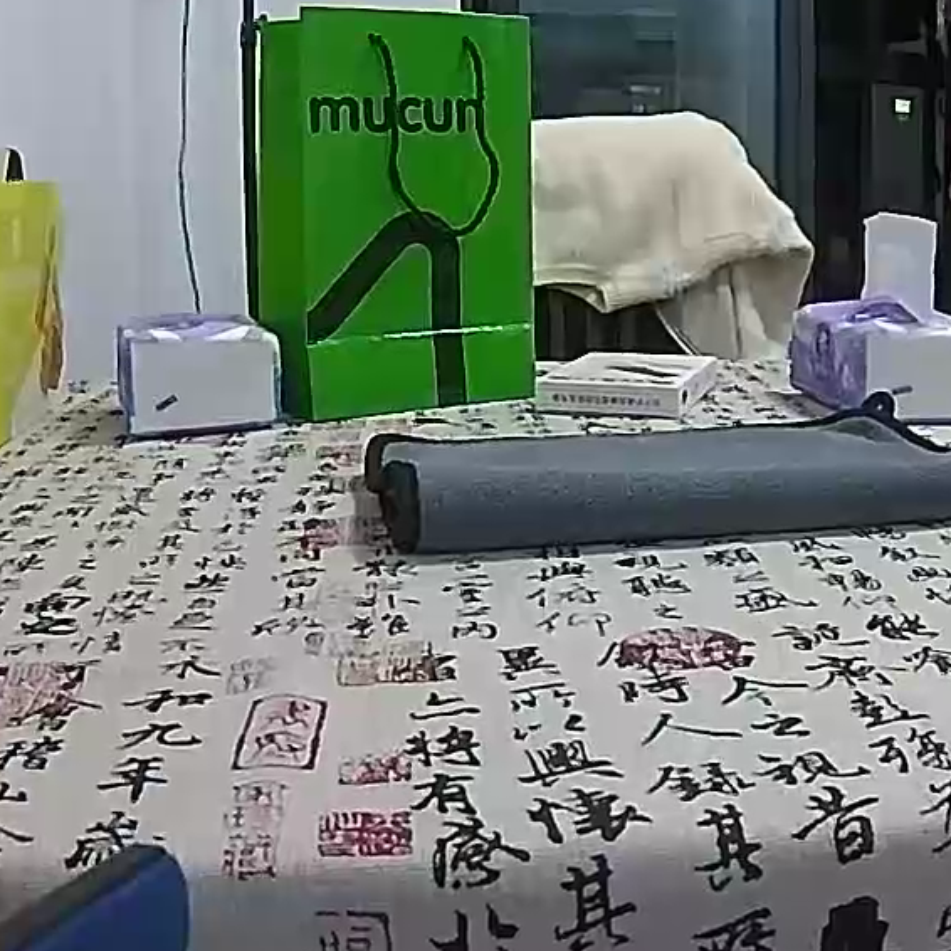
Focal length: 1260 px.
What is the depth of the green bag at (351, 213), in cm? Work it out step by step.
Real span ≈ 19.6 cm
Opposite edges: (244, 213), (531, 213)
Span in the image = 531 - 244 = 287 px
Depth = focal length * real span / span in the image = 1260 * 19.6 / 287 = 86.0 cm
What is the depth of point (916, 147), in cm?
338.8
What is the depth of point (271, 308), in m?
0.814
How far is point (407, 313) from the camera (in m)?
0.809
